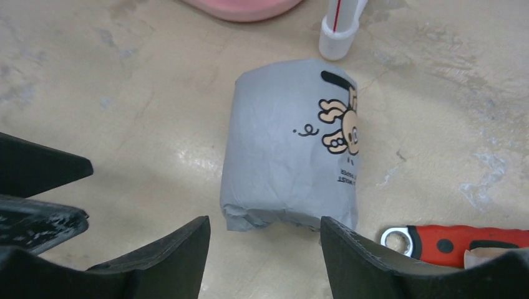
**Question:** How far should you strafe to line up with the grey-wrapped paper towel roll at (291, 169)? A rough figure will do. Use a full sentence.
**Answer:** Measured left/right from the fingertips, the grey-wrapped paper towel roll at (291, 169) sits 2cm right.

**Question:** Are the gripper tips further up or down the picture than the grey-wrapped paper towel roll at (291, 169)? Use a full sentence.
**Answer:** In the picture, the gripper tips appear further down.

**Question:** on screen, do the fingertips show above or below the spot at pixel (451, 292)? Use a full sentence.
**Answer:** The fingertips appear above the spot at pixel (451, 292) in the image.

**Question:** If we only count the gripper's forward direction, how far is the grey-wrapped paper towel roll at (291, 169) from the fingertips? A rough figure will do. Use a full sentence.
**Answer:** In the pointing direction, the distance still to close between the jaws and the grey-wrapped paper towel roll at (291, 169) is 4cm.

